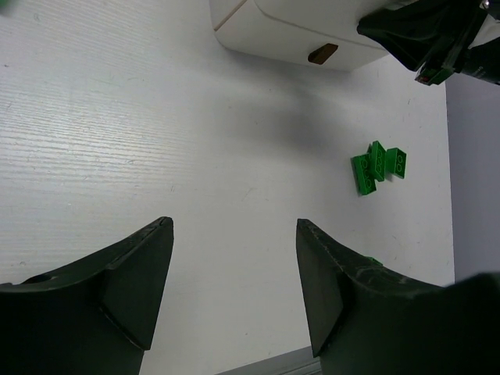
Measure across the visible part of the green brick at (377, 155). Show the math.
Real size ≈ 6.6 cm
Opposite edges: (377, 141), (377, 180)
Size in pixels = 180 − 141 = 39 px
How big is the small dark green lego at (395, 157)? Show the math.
Real size ≈ 4.4 cm
Opposite edges: (394, 174), (396, 148)
Size in pixels = √((396 − 394)² + (174 − 148)²) = 26 px
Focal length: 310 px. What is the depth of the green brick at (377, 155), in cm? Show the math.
Distance = focal length × real size / size in pixels = 310 × 6.6 / 39 = 52.5 cm
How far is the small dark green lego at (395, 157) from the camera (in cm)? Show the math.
Distance = focal length × real size / size in pixels = 310 × 4.4 / 26 = 52.5 cm
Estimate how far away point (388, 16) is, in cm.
30.4
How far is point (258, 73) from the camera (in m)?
0.40
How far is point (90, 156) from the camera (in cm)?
28.0
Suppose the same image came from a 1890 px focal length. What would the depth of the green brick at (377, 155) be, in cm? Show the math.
Distance = focal length × real size / size in pixels = 1890 × 6.6 / 39 = 319.8 cm
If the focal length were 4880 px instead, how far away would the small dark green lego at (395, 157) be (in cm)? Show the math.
Distance = focal length × real size / size in pixels = 4880 × 4.4 / 26 = 825.8 cm
